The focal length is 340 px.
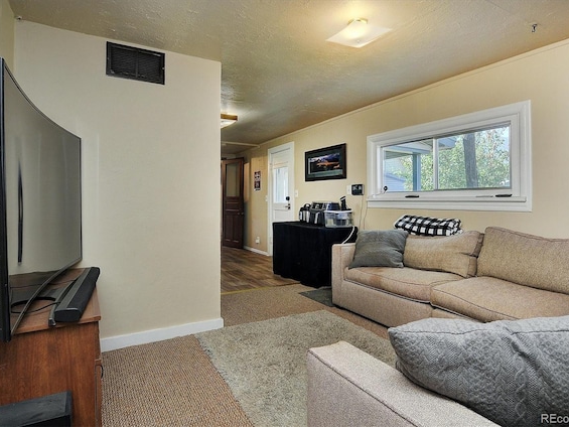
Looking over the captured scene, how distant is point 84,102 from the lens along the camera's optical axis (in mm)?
2355

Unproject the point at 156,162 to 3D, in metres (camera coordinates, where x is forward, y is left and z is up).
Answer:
(2.61, 0.98, 0.39)

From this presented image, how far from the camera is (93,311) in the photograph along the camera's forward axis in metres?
1.39

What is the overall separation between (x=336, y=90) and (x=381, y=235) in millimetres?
1594

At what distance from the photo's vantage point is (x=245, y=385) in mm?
1956

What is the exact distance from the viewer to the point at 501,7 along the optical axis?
6.75 ft

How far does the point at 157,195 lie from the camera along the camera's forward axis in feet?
8.61

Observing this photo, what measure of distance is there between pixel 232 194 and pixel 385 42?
5739mm

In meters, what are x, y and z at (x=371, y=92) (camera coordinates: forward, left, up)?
(3.68, -0.93, 1.31)

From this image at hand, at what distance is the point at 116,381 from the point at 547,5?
3396mm

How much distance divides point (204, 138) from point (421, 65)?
1956mm

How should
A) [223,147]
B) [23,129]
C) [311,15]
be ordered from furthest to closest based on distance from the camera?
[223,147]
[311,15]
[23,129]

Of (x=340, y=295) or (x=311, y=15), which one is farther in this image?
(x=340, y=295)

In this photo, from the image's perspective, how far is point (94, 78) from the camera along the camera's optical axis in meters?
2.39

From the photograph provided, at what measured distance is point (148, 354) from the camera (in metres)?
2.37

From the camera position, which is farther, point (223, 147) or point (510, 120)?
point (223, 147)

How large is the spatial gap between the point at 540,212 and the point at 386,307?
4.63ft

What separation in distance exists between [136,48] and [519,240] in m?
3.14

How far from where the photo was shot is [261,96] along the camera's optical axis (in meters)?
3.84

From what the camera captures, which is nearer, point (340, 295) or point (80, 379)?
point (80, 379)

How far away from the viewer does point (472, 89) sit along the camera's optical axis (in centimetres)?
311

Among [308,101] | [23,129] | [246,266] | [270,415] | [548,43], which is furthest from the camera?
[246,266]

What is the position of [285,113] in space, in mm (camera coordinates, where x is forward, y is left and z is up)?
(4570, -12, 1340)
